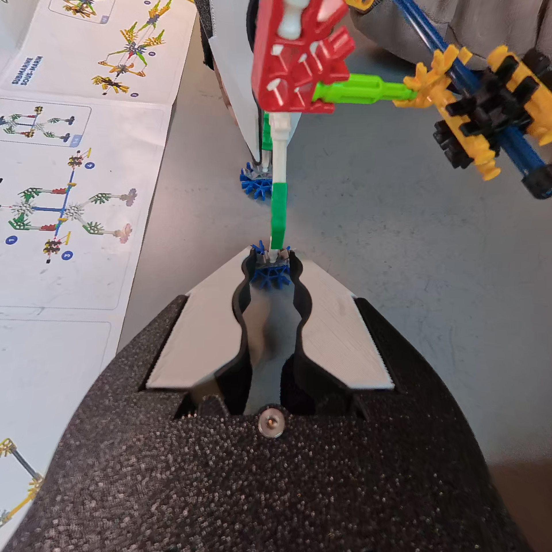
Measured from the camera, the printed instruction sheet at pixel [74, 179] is 17.6 cm away.
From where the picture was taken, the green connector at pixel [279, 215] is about 11.1 cm away.
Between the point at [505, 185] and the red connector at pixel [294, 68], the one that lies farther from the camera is the point at [505, 185].
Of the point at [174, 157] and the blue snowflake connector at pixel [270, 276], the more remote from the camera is the point at [174, 157].
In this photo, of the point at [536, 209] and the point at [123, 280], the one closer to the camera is the point at [123, 280].
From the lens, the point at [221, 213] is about 17.9 cm away.
